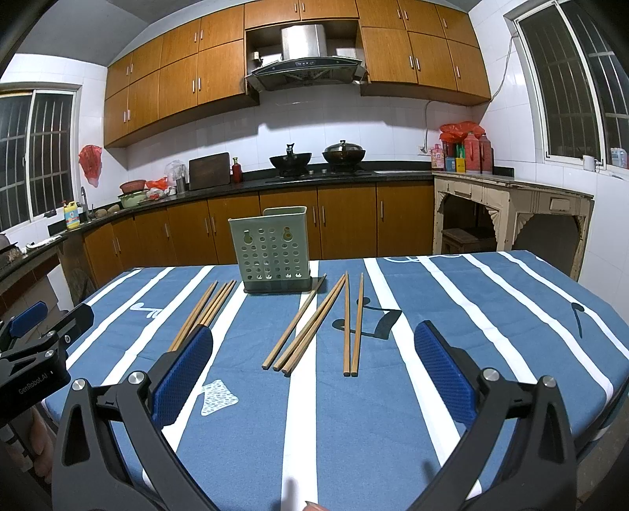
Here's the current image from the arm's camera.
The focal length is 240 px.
| depth at the spot at pixel (497,105) (cm) | 129.0 |
| depth order the spot at pixel (323,374) vs the spot at pixel (347,308) - farther | spot at pixel (347,308) |
| the pale green perforated utensil holder at (272,250) observed depth (cm) | 41.3 |
| the spot at pixel (274,436) camera range (cm) | 17.5 |
| depth reading for the spot at pixel (236,131) (cm) | 189.7 |
| depth at the spot at pixel (155,206) (cm) | 156.7 |
| the spot at pixel (155,206) ↔ the spot at pixel (236,131) distance (cm) | 96.4 |
